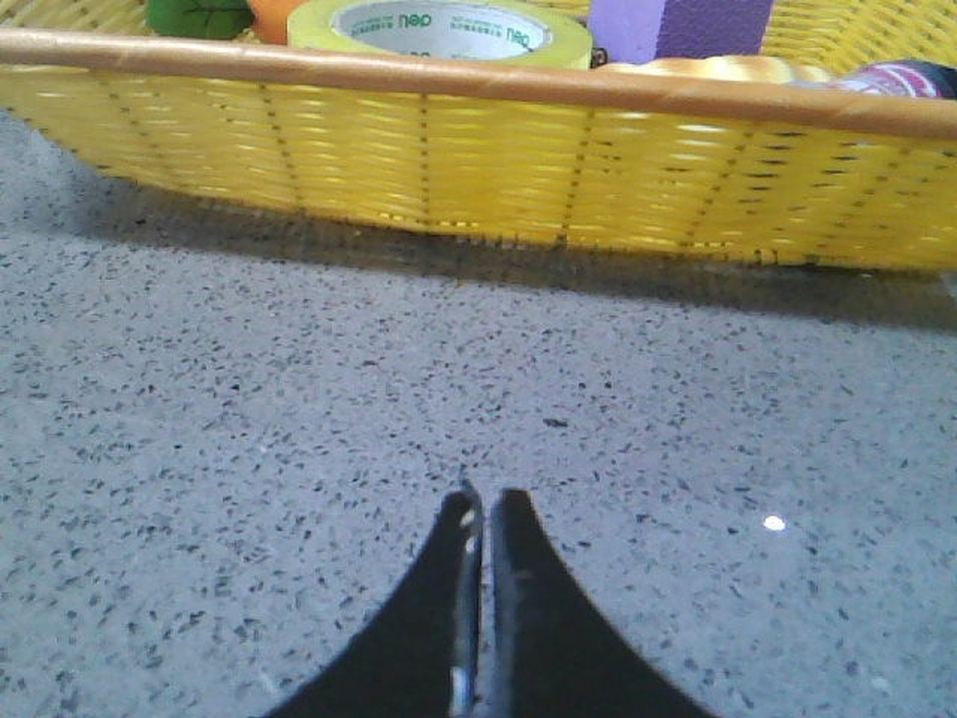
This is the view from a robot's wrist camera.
> So is the tape at pixel (443,30) left of the fingers, or right of them?
The tape at pixel (443,30) is positioned to the gripper's left.
> Estimate how far from the lens the yellow basket at pixel (494,166) is. Answer in inches.
The photo places the yellow basket at pixel (494,166) at a depth of 8.6 in.
> What advance is still needed to bring the fingertips level with the tape at pixel (443,30)? Answer in inches.
The remaining forward travel before the fingers are even with the tape at pixel (443,30) is 9.4 in.
